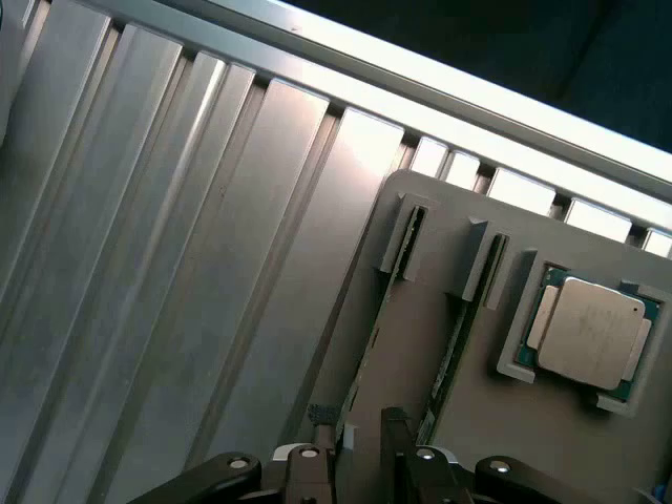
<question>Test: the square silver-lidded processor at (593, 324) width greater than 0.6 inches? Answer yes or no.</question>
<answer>Yes.</answer>
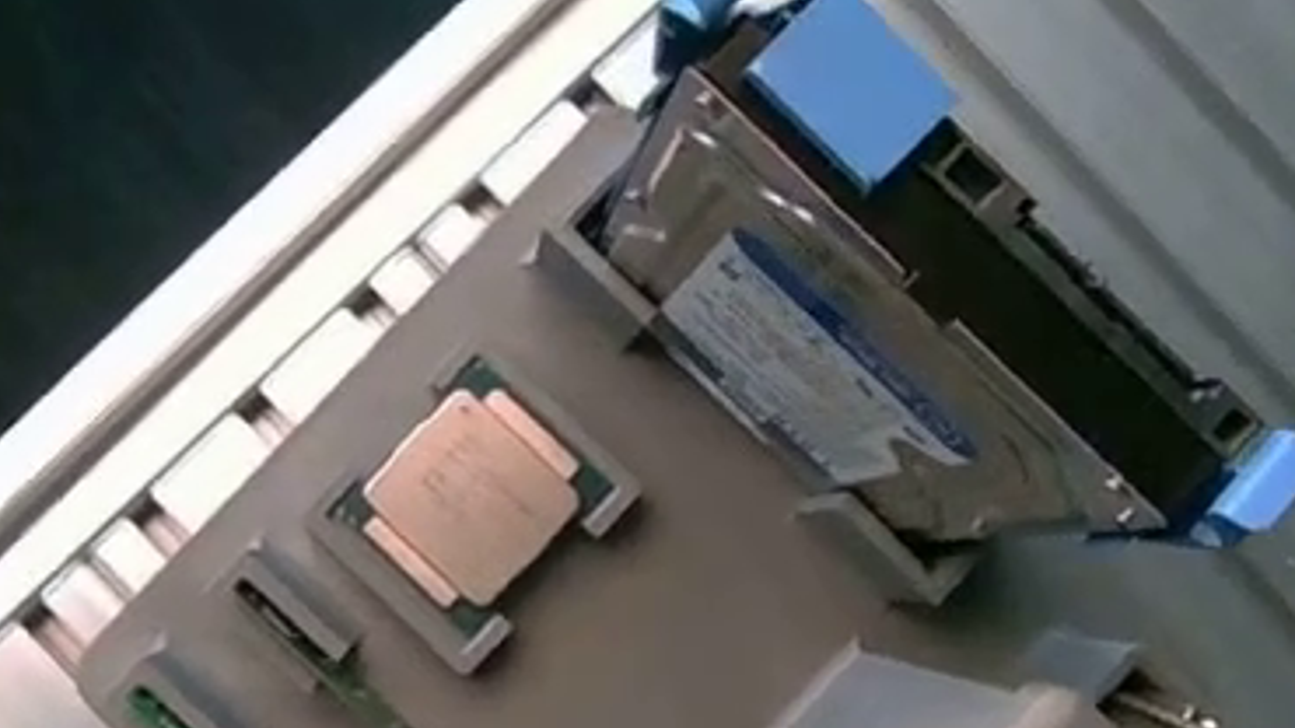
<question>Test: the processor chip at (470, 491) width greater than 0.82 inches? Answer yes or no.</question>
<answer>Yes.</answer>
